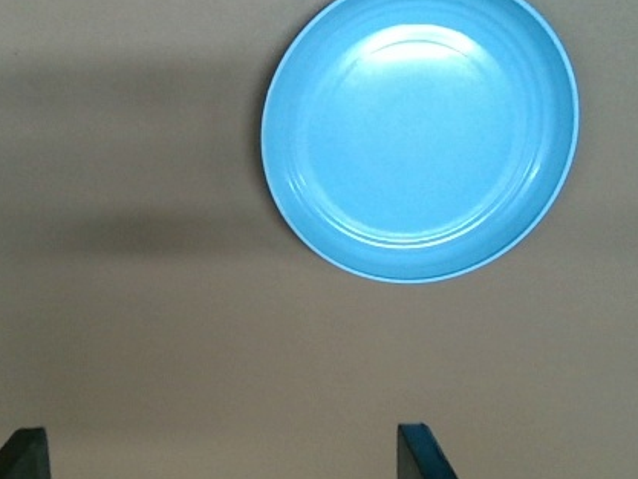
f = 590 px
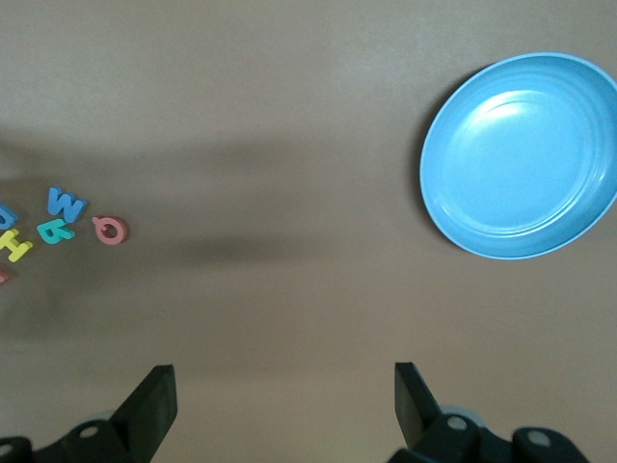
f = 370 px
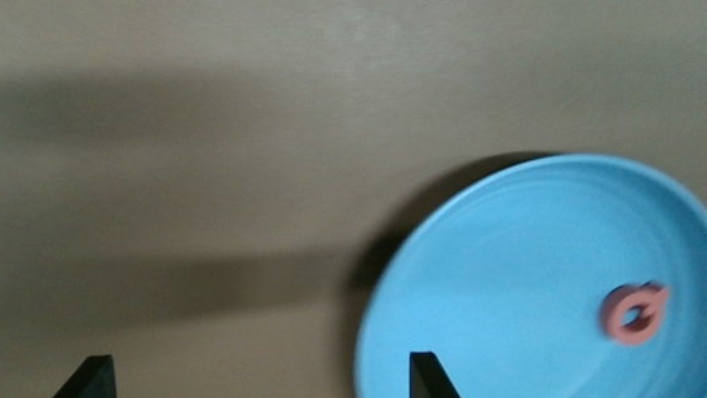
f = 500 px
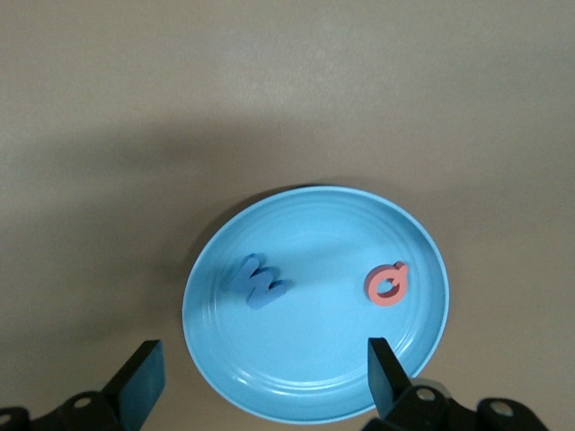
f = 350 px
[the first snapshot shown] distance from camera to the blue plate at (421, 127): 389 millimeters
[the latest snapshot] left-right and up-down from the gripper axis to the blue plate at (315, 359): 34 millimeters to the right / 74 millimeters down
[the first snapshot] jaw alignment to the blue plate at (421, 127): 117 millimeters to the right / 92 millimeters up
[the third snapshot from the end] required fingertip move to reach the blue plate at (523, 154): 228 millimeters to the right / 113 millimeters up / 223 millimeters forward
